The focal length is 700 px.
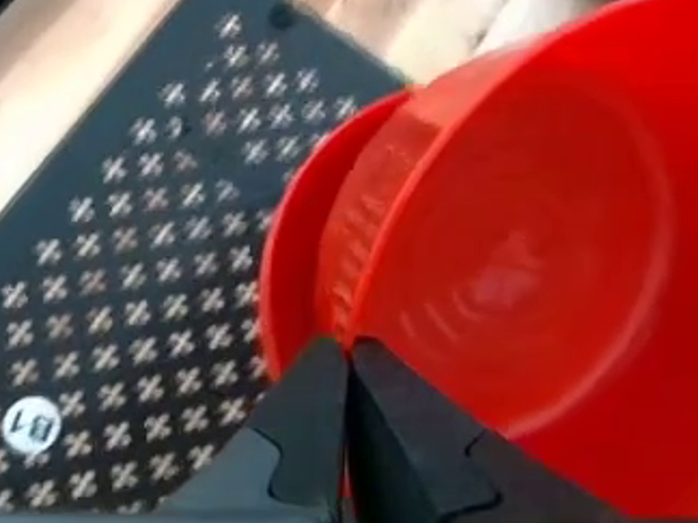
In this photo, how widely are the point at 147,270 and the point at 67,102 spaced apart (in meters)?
0.196

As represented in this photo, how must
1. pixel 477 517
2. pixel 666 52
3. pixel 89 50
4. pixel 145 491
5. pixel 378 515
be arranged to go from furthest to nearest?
pixel 89 50
pixel 145 491
pixel 666 52
pixel 378 515
pixel 477 517

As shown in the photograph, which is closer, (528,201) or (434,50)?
(528,201)

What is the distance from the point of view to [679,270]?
0.574ft

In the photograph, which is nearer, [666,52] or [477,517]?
[477,517]

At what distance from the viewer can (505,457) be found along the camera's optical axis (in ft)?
0.229

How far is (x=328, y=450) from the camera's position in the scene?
0.227 ft

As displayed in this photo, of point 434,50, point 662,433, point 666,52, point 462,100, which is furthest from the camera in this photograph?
point 434,50

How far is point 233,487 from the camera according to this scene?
2.40 inches

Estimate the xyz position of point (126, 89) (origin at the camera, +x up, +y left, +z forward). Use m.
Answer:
(0.056, 0.072, 0.219)

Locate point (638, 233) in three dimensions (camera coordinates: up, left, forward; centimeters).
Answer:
(0.7, -6.9, 17.3)

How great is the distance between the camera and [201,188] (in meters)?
0.222

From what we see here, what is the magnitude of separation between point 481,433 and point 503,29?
0.430 m

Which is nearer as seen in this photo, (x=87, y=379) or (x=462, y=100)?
(x=462, y=100)

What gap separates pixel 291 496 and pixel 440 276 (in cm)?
10.0

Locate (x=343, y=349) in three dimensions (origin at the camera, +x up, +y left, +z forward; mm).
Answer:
(-13, 1, 102)

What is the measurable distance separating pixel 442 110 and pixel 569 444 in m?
0.099

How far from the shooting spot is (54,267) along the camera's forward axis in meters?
0.205

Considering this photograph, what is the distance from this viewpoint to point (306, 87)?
0.239 m

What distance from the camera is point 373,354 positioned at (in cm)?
10.0

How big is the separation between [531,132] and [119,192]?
0.127 m

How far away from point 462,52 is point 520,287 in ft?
1.026

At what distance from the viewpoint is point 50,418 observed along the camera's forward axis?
197 mm
